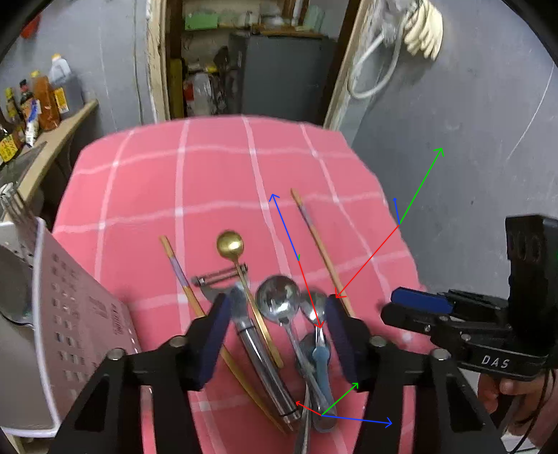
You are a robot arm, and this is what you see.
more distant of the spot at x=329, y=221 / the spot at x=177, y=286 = spot at x=329, y=221
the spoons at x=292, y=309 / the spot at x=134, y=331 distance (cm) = 15.6
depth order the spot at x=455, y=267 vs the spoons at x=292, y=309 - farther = spot at x=455, y=267
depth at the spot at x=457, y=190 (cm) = 49.6
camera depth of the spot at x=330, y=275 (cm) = 23.3
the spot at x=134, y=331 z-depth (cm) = 15.9
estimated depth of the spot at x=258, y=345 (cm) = 17.1
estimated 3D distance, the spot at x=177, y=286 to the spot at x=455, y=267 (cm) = 73.1
